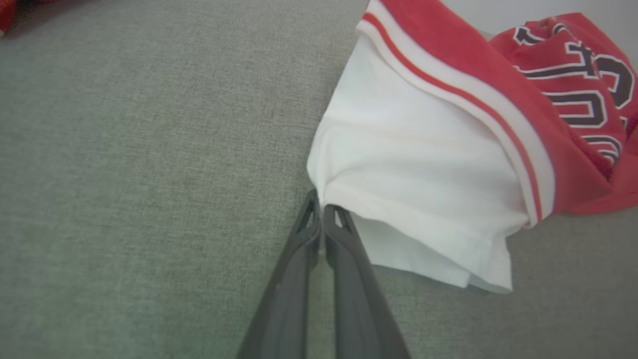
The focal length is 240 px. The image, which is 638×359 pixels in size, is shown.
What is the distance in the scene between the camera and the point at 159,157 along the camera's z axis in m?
0.116

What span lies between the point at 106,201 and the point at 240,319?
3.13 inches

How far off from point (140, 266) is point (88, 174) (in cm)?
5.1

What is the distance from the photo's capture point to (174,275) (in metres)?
0.100

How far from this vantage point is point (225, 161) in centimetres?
12.2

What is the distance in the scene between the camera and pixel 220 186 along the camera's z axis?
0.383ft

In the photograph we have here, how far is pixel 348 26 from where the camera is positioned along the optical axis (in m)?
0.218

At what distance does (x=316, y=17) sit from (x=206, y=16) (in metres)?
0.095

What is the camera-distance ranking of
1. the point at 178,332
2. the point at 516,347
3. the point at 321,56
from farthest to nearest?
the point at 321,56 > the point at 516,347 > the point at 178,332

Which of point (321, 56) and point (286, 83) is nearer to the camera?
point (286, 83)

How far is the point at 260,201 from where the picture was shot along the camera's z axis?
11.8 centimetres

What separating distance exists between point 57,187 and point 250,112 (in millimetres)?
96

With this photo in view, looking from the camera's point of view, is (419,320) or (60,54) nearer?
(419,320)

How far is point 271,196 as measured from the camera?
0.120 metres

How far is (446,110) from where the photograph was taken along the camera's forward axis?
0.137 m

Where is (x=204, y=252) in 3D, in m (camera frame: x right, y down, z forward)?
(-0.050, 0.027, 0.105)

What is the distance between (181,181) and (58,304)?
2.64 inches

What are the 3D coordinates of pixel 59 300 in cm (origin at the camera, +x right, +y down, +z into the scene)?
(-10.2, 4.3, 8.8)

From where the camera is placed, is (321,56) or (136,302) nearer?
(136,302)

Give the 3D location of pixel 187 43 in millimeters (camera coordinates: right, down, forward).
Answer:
(-88, -99, 157)

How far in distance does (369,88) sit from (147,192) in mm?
131

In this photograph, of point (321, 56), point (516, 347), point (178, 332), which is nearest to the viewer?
point (178, 332)

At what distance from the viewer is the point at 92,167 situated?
0.354 ft
